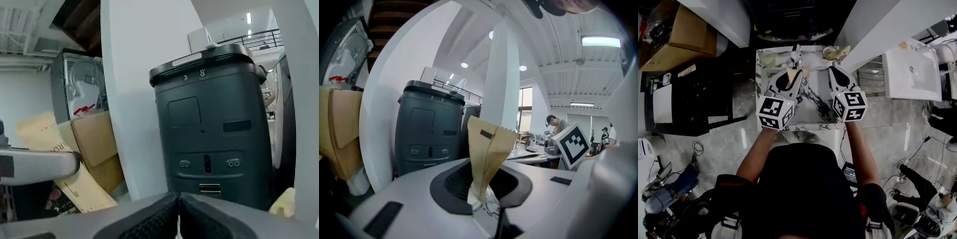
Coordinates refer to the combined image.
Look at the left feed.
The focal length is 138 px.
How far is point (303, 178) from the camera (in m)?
0.32
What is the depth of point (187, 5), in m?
2.11
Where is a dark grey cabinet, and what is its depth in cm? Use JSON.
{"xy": [209, 131], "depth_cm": 58.9}
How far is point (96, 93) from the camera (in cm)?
142.2
